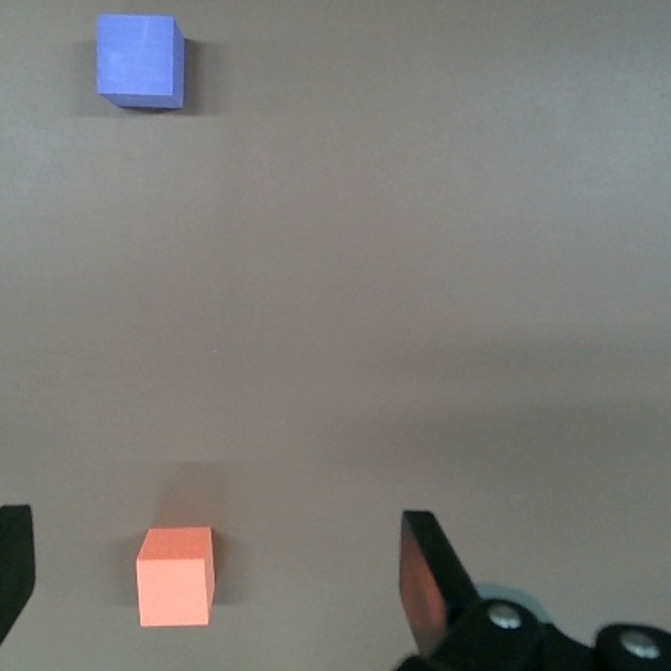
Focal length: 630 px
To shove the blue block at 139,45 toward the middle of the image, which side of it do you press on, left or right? Left
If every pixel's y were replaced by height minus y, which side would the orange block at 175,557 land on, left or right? Left
